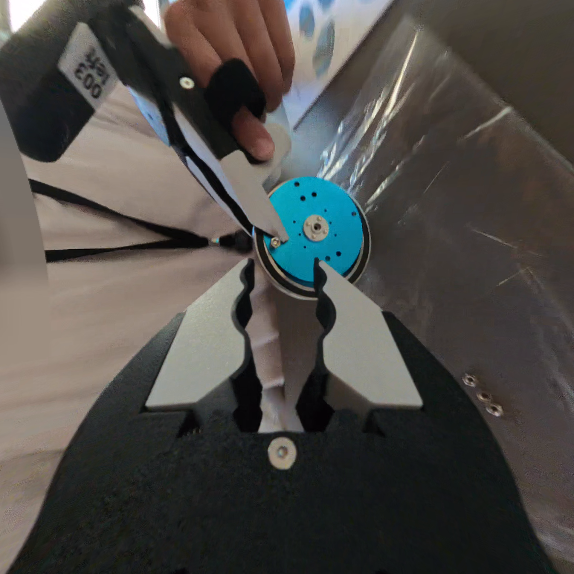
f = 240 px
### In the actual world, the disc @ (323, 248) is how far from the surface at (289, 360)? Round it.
0.16 m

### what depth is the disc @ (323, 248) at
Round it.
0.18 m

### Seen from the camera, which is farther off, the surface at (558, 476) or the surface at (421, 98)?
the surface at (421, 98)

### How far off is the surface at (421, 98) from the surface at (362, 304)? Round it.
0.16 m

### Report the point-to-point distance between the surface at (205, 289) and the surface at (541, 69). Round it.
0.31 m

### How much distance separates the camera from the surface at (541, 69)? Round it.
0.12 m

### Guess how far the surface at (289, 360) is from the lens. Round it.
0.29 m

